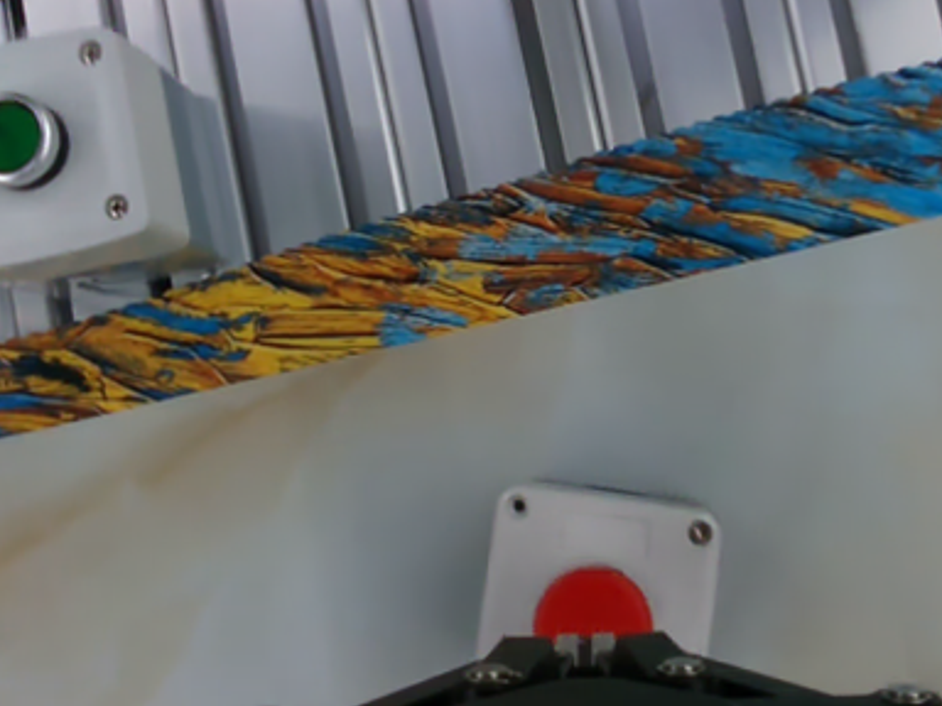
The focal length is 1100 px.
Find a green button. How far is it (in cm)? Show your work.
Position in the image: (3, 131)
Endpoints: (6, 101), (6, 172)
Span in the image = 172 - 101 = 71 px
Physical span ≈ 2.3 cm
Distance = focal length * physical span / span in the image = 1100 * 2.3 / 71 = 35.6 cm
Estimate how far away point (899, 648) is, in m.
0.411
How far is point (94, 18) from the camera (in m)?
0.443
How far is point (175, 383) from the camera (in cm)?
43.0
